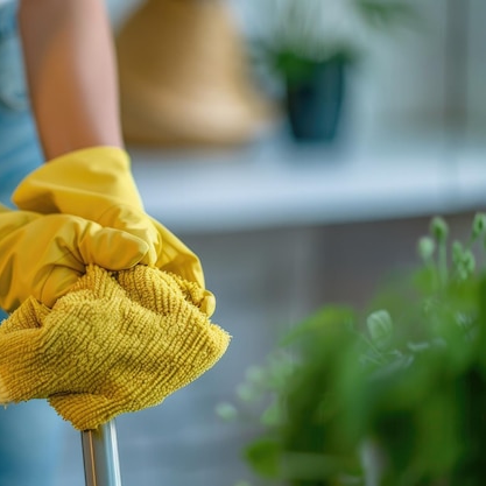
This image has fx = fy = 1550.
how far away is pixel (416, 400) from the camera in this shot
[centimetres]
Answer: about 92.1 cm
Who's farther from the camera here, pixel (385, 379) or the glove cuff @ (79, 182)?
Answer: the glove cuff @ (79, 182)
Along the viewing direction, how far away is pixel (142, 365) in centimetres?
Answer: about 119.7 cm
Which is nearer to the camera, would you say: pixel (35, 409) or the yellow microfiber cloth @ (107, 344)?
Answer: the yellow microfiber cloth @ (107, 344)
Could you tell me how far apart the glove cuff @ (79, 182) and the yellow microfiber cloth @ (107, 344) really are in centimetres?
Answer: about 22.1 cm
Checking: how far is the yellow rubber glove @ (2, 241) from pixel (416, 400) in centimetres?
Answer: about 48.1 cm
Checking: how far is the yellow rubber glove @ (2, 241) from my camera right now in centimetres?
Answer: about 130.5 cm
